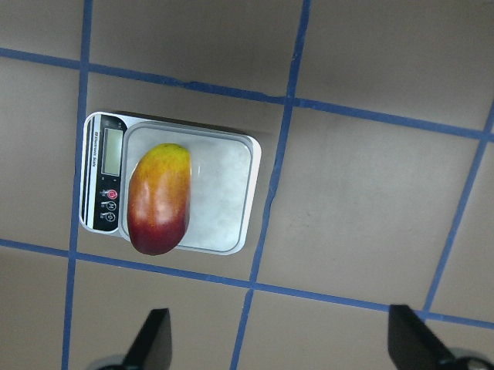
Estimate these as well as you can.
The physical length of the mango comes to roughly 12 cm.
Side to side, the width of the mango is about 6 cm.
